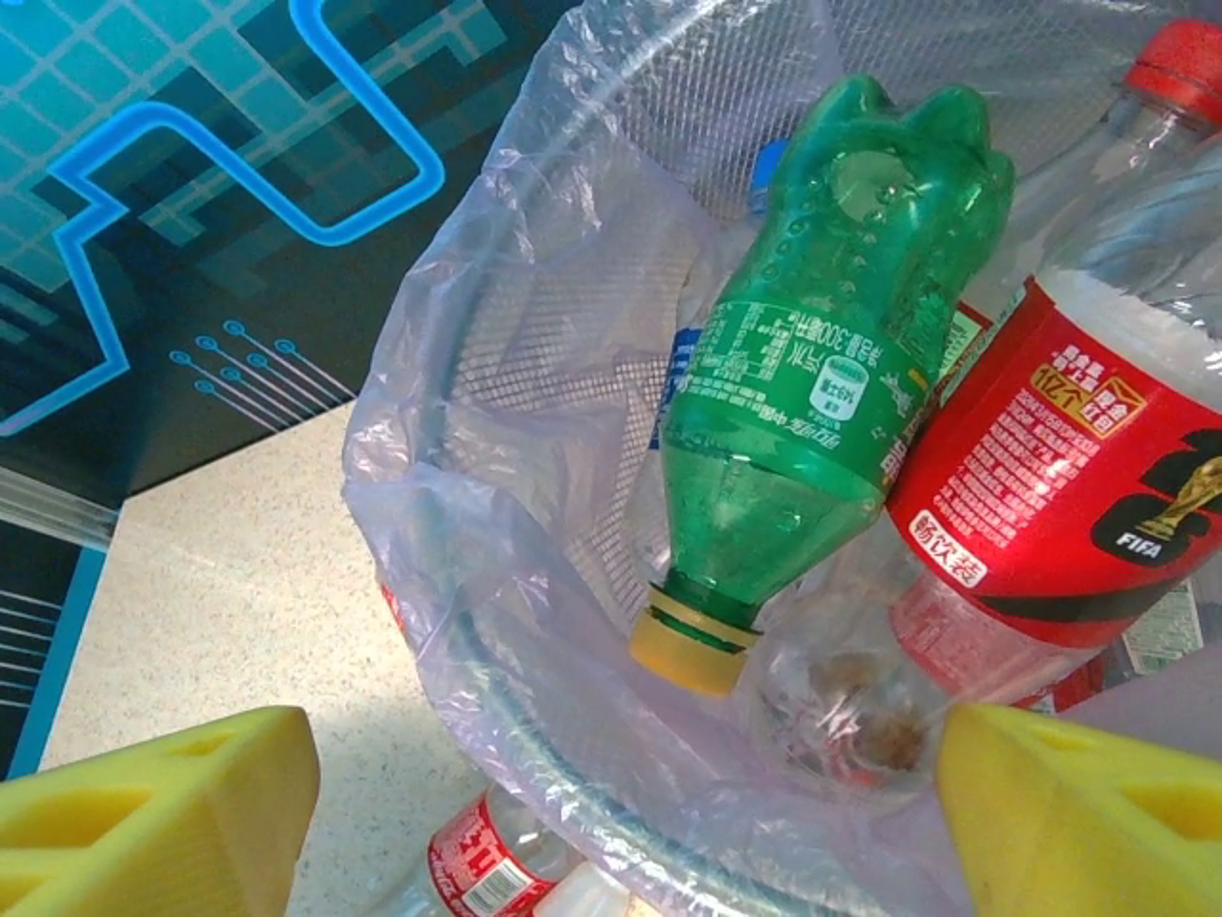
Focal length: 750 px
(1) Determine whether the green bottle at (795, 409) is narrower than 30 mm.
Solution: Nope
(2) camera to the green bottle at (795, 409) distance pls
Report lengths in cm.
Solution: 17.3 cm
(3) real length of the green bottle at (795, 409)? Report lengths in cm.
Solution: 16.2 cm
